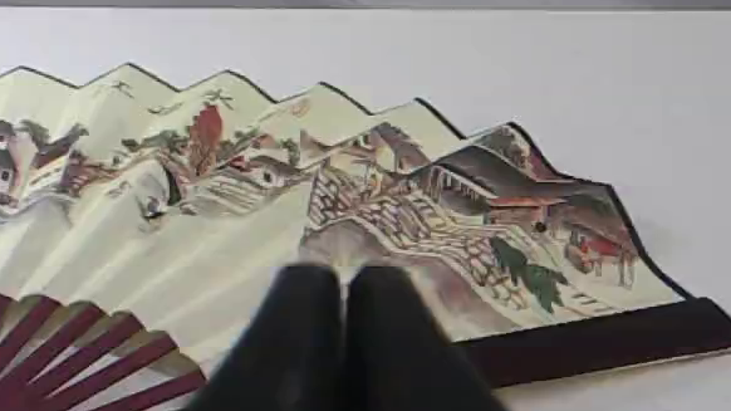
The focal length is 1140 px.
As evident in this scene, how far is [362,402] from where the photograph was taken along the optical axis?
0.310 feet

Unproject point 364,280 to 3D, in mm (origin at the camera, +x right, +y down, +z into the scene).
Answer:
(0, 7, 113)

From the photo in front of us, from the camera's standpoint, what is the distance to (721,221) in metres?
0.493

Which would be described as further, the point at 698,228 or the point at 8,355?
the point at 698,228

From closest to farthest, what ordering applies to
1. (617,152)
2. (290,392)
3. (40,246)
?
1. (290,392)
2. (40,246)
3. (617,152)

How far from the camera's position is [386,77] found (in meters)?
0.600

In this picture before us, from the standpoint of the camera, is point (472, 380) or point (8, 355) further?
point (8, 355)

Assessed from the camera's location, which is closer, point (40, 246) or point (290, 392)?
point (290, 392)

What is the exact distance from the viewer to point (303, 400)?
0.088m

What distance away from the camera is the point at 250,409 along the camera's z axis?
8.6 cm

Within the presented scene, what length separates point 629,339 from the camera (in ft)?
1.399

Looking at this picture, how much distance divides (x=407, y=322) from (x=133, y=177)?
1.381 ft

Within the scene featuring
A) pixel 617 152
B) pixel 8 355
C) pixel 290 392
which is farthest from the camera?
pixel 617 152

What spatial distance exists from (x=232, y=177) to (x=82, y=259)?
0.080m

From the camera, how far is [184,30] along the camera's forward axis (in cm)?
64.9

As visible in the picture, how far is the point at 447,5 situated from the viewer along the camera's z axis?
59.54 inches

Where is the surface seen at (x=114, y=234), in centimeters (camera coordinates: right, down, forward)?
(-10.3, 1.2, 47.0)

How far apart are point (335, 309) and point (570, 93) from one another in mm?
497

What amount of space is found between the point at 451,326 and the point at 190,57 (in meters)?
0.264

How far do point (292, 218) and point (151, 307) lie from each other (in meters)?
0.075

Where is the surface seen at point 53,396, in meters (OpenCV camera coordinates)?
(-0.102, 0.062, 0.382)

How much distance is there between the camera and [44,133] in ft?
1.790
